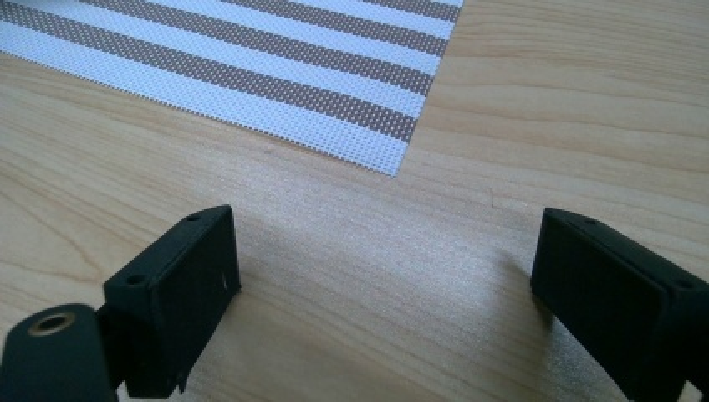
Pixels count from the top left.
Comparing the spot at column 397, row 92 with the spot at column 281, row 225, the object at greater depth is the spot at column 397, row 92.
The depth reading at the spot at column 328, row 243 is 4.2 inches.
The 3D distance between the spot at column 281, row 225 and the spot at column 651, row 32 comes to 6.8 inches.
